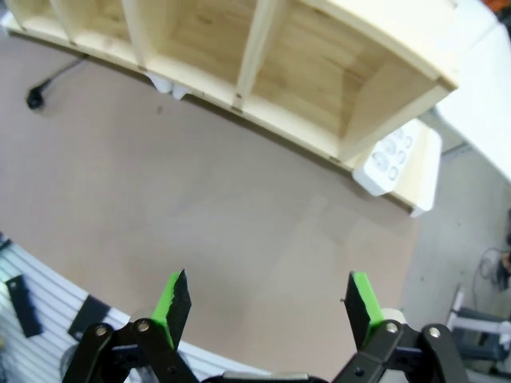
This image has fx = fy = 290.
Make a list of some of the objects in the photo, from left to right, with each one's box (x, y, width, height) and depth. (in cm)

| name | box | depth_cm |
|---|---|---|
| wooden cubby shelf | [3, 0, 454, 169] | 51.1 |
| black power plug | [26, 54, 63, 57] | 43.0 |
| white power strip | [352, 120, 67, 76] | 46.9 |
| white table | [432, 0, 79, 182] | 73.0 |

